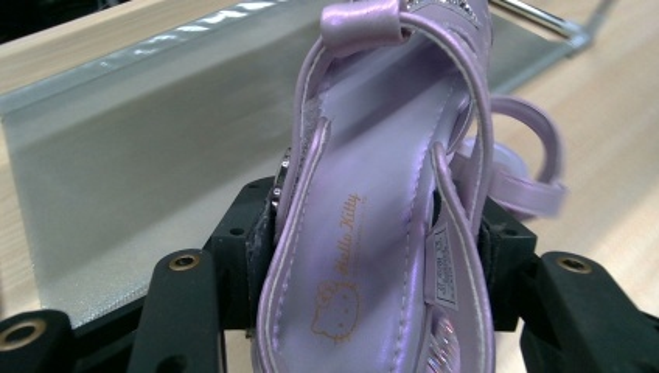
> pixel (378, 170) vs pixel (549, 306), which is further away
Between pixel (378, 170) and pixel (549, 306), the one lying at greater depth is pixel (378, 170).
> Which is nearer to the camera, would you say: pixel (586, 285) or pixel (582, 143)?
In the depth comparison of pixel (586, 285) and pixel (582, 143), the closer one is pixel (586, 285).
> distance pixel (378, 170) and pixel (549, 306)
Taking depth into account, pixel (378, 170) and pixel (549, 306) are 4.9 centimetres apart.
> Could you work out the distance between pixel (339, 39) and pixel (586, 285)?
The segment joining pixel (339, 39) and pixel (586, 285) has a length of 7.2 centimetres.
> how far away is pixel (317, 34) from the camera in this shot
From the lens, pixel (317, 34) is about 32.8 centimetres away.
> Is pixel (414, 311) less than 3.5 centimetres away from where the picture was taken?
No.
